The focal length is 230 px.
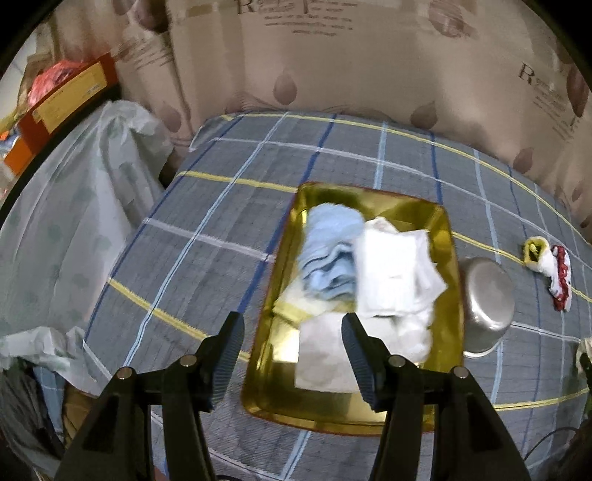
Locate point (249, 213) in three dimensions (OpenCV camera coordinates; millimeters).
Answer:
(-56, -55, 291)

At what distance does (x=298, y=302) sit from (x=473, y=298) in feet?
0.58

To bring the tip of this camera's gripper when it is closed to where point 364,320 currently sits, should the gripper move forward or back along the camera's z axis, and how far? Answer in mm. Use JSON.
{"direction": "forward", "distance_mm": 19}

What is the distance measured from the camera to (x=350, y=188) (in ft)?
0.79

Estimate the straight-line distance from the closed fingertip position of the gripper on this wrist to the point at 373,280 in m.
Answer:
0.06

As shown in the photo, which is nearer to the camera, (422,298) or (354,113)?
(422,298)

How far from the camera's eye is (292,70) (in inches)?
13.42

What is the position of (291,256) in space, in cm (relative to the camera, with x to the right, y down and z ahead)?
(0.0, 0.2, 24.1)

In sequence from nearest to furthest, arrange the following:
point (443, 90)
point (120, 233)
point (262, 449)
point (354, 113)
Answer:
point (262, 449) < point (443, 90) < point (354, 113) < point (120, 233)

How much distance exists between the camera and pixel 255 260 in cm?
25.3

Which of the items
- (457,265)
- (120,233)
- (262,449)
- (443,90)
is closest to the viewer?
(262,449)

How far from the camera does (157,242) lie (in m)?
0.28

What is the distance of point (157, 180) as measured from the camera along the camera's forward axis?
28.46 inches

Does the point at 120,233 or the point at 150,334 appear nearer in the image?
the point at 150,334

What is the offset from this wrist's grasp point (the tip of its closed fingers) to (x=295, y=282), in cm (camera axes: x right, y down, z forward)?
(0.4, -0.9, 8.1)

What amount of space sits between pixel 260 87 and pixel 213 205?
0.32 meters

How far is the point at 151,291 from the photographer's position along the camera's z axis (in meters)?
0.24

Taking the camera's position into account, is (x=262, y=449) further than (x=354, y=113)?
No

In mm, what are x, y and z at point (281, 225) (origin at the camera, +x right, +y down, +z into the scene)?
(-13, -37, 277)

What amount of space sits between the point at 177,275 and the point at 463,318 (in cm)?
30.7

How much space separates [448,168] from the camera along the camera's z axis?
1.044 feet

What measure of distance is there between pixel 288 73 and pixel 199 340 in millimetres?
484

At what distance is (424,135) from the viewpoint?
13.86 inches

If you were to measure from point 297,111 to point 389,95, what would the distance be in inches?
7.98

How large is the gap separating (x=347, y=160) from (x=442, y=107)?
0.23 m

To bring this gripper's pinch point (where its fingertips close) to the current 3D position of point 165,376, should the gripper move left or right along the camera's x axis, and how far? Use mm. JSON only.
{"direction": "left", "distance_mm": 46}

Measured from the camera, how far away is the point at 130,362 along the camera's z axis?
192mm
